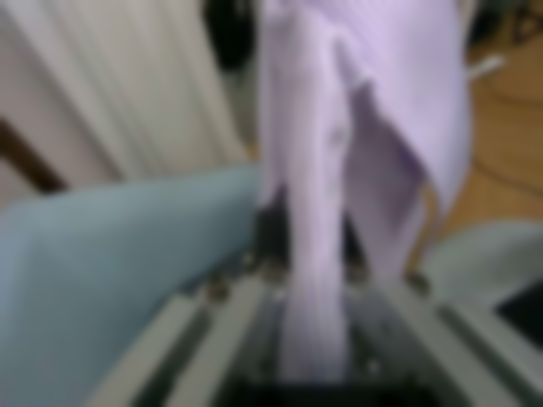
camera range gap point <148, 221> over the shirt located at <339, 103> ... 51.4 cm
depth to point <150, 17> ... 88.1 cm
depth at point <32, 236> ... 54.5 cm
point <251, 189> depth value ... 60.7 cm
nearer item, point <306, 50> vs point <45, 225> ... point <306, 50>
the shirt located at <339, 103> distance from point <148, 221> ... 60.0 cm
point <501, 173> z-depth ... 102.9 cm
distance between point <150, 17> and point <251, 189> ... 61.2 cm
